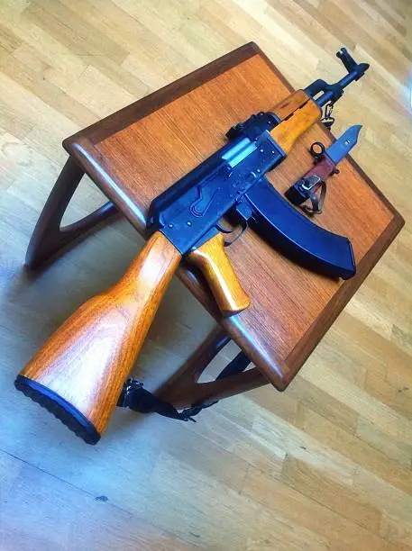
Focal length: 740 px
The wooden side table seen at (259, 267) is approximately 20 inches in width.
At its longest, the pistol grip measures roughly 5 inches.
The picture puts the wooden side table seen at (259, 267) at a depth of 48 inches.
Looking through the camera, the pistol grip is about 44 inches away.
The picture puts the ak-47 rifle at a depth of 44 inches.
